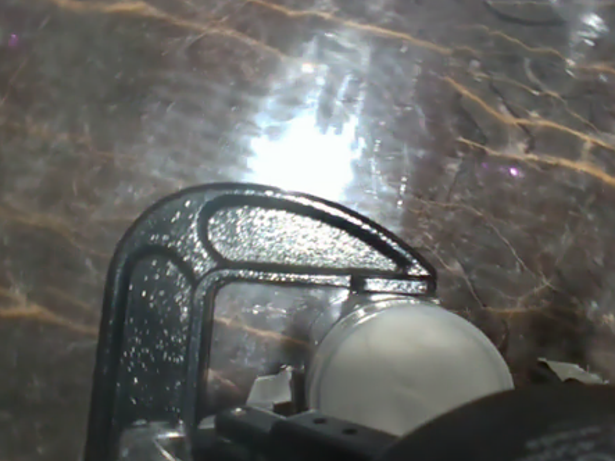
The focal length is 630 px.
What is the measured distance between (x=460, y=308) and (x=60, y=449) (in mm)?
184

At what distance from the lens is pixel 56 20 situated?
11.02 inches

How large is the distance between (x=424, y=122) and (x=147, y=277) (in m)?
0.138

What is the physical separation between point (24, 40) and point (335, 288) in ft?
0.577

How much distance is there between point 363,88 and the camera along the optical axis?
28.1cm

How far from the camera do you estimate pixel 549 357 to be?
0.911 ft

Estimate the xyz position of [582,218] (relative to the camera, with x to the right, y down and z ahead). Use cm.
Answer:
(12.2, -0.5, 28.1)

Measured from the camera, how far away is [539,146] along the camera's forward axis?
282mm

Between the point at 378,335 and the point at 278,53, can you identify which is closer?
the point at 378,335

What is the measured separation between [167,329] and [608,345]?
19.1 cm

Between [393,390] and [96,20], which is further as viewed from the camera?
[96,20]

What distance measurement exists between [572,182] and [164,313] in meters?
0.186

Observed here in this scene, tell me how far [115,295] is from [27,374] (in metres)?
0.057

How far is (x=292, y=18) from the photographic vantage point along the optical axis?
11.11 inches

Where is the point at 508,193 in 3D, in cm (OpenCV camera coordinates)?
(8.9, -1.6, 28.1)

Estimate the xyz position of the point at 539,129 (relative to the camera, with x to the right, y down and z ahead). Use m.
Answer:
(0.103, -0.045, 0.282)

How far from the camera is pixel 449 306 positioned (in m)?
0.278

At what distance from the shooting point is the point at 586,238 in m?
0.280

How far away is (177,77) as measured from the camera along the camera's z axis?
0.280 metres

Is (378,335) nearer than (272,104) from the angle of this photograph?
Yes

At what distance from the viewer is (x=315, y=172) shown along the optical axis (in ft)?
0.916
